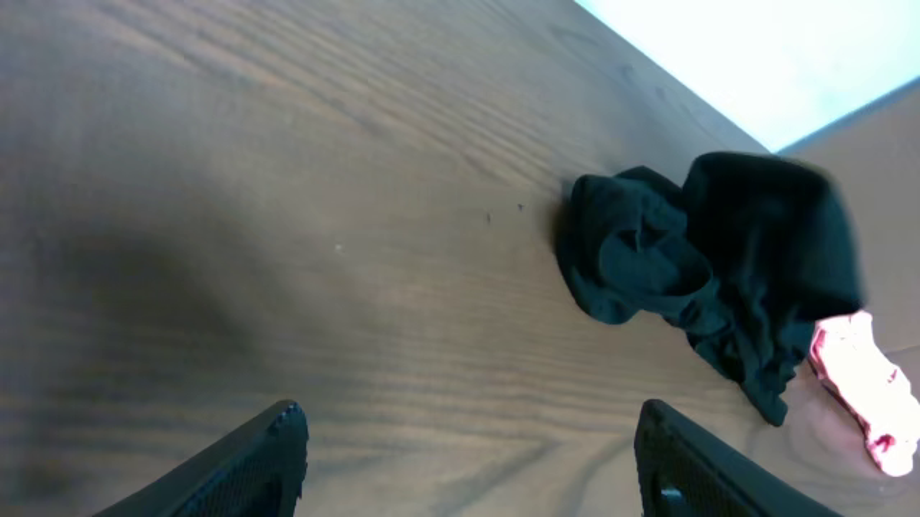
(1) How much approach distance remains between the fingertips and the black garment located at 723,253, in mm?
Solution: 279 millimeters
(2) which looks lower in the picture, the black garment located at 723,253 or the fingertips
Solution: the fingertips
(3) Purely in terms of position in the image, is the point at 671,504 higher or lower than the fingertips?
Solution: lower
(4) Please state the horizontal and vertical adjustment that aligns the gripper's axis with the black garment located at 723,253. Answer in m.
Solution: 0.217 meters to the right, 0.094 meters down
